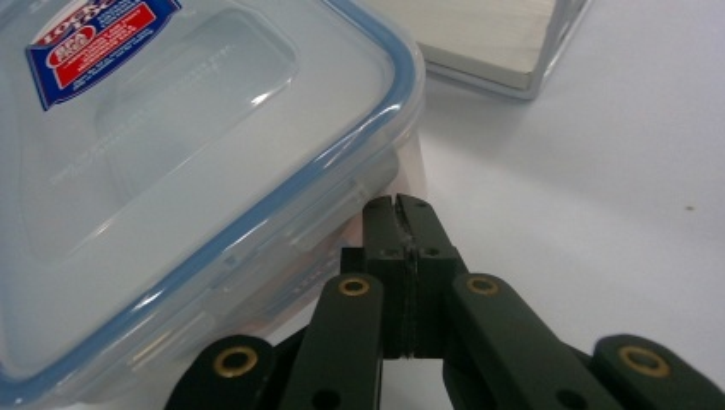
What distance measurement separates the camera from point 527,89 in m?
0.169

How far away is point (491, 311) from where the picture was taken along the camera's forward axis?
2.49 inches

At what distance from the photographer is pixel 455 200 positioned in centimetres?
15.6

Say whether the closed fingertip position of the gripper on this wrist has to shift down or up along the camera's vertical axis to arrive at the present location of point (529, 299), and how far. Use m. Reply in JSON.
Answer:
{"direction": "down", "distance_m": 0.028}

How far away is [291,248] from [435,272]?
0.040 metres

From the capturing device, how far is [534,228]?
145mm

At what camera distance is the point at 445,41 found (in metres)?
0.182

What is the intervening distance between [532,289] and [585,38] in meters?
0.137

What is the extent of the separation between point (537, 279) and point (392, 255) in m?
0.084

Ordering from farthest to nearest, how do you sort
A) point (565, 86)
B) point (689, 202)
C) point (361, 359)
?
point (565, 86), point (689, 202), point (361, 359)

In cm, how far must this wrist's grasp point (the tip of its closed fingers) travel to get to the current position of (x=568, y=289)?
7.2

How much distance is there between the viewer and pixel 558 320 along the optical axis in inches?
5.05

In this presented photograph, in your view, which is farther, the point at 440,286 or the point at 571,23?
the point at 571,23

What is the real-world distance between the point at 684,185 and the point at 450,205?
0.090 m

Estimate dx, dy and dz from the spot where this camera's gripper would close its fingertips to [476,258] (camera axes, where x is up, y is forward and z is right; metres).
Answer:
(-0.014, 0.031, 0.035)

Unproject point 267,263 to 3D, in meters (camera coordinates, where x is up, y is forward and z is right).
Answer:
(-0.015, 0.096, -0.024)

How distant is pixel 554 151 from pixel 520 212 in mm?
35

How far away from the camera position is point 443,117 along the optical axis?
17.8 cm

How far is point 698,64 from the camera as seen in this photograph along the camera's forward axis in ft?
0.556

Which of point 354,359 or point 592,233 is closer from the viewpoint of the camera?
point 354,359

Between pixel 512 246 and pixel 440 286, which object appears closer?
pixel 440 286

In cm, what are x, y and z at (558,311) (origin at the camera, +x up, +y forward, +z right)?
(-3.8, 12.9, 6.9)

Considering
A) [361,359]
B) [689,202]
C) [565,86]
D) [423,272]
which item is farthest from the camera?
[565,86]

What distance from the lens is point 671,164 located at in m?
0.149

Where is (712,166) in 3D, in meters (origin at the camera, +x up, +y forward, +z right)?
(0.015, 0.146, 0.138)

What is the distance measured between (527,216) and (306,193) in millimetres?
99

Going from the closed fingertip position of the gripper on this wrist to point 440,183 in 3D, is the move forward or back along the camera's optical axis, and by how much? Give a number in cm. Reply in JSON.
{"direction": "forward", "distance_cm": 4.9}
